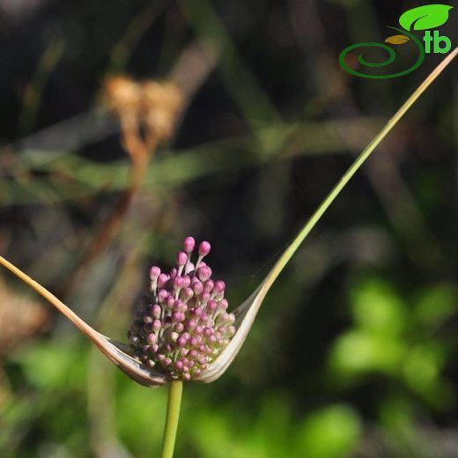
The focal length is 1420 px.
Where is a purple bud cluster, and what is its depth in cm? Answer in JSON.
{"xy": [182, 318], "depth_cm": 25.7}
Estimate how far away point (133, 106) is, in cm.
36.4
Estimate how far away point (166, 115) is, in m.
0.364
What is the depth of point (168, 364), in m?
0.251
